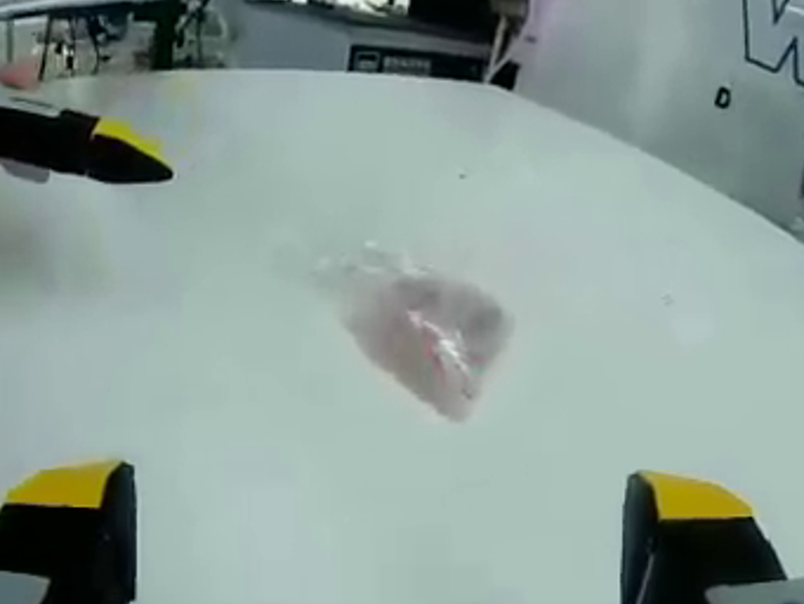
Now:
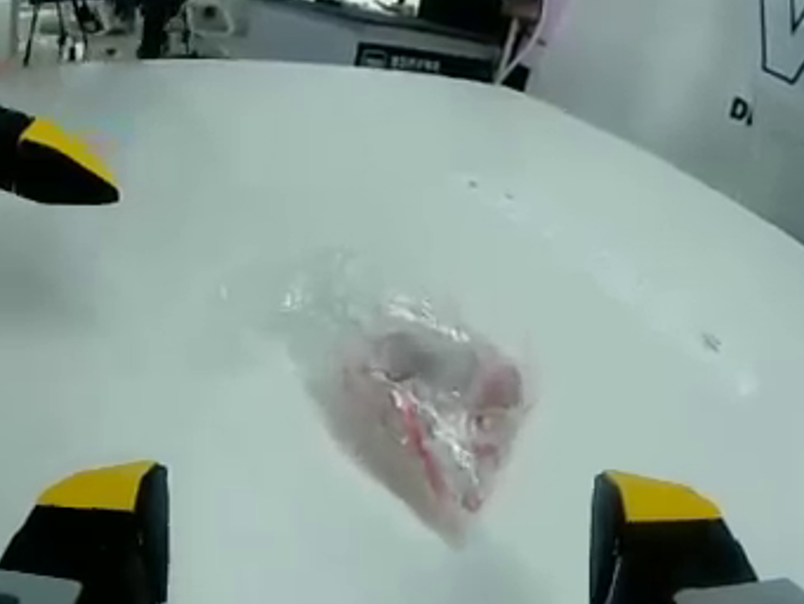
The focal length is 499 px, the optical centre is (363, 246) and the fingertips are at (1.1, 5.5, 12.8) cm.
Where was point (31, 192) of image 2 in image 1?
[102, 175]
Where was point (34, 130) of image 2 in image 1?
[103, 127]
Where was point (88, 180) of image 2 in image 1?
[151, 165]
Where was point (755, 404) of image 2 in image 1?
[736, 377]
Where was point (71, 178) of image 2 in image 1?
[137, 163]
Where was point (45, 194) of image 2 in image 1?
[114, 176]
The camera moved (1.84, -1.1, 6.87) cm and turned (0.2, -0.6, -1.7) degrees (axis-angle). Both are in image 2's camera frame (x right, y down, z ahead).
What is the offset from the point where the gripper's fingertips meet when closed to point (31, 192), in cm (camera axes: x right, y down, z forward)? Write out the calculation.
Same point in image 1: (102, 175)
Lens distortion: too large to triangulate
Depth by eye ≈ 17.6 cm
Right of the camera ≈ -14.0 cm
Down from the camera ≈ -2.3 cm
Offset = (right, down, depth) - fingertips = (-14.0, -2.3, 17.6) - (1.1, 5.5, 12.8) = (-15.1, -7.8, 4.8) cm
Would closing now pinch that exact spot? no
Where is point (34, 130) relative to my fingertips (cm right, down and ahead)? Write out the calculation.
Same point in image 1: (103, 127)
Lens distortion: too large to triangulate
Depth by eye ≈ 17.4 cm
Right of the camera ≈ -14.0 cm
Down from the camera ≈ -4.9 cm
Offset = (right, down, depth) - fingertips = (-14.0, -4.9, 17.4) - (1.1, 5.5, 12.8) = (-15.1, -10.4, 4.6) cm
Would closing now pinch that exact spot? no
